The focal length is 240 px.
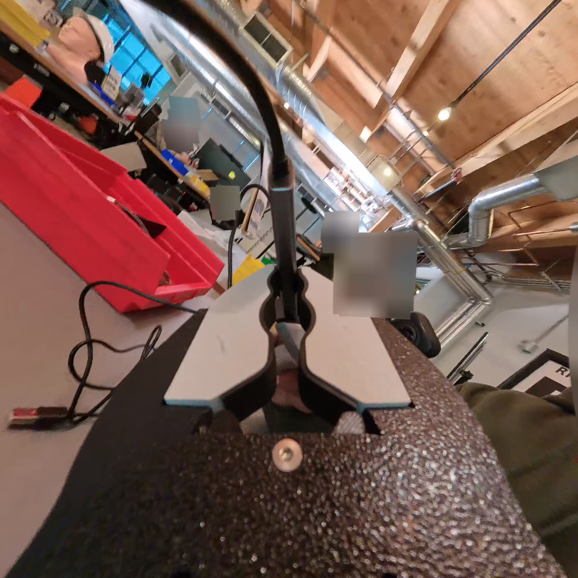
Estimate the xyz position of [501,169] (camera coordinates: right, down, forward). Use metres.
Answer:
(2.420, -1.358, 2.759)

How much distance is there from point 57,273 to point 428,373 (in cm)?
37.9

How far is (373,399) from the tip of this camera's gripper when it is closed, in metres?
0.09

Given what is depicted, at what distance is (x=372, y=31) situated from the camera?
275.8 cm

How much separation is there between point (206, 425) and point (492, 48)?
11.081 ft

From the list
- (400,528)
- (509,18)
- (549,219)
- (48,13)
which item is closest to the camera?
(400,528)

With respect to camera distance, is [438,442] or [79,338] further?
[79,338]

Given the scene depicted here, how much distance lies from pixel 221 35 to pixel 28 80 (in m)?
3.86

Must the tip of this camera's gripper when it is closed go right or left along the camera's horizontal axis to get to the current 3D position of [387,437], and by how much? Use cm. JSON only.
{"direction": "right", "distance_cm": 2.3}

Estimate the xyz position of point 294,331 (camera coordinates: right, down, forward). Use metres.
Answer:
(0.003, 0.025, 0.142)

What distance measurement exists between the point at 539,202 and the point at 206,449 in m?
3.86

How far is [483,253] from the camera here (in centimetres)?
356.4

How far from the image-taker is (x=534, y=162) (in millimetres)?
2463

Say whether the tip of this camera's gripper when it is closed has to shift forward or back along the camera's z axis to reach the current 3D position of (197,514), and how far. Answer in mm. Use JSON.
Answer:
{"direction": "back", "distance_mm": 102}

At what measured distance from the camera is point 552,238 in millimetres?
2547

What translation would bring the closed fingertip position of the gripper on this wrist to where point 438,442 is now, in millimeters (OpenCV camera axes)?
(34, 45, -88)

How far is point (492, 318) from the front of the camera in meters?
3.41

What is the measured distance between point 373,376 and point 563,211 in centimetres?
388.1

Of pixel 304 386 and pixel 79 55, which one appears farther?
pixel 79 55

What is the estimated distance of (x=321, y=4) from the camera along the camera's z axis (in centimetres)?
269.3

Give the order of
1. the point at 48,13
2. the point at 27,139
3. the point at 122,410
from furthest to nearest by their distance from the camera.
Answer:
the point at 48,13 → the point at 27,139 → the point at 122,410

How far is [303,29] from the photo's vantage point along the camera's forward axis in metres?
3.40

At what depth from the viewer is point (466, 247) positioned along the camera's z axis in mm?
3264

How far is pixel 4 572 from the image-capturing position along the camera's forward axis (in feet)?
0.38

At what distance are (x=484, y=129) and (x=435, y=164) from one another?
816 mm

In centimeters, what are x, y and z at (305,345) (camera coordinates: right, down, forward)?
(0.5, 1.8, 7.9)

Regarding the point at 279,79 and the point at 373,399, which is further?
the point at 279,79
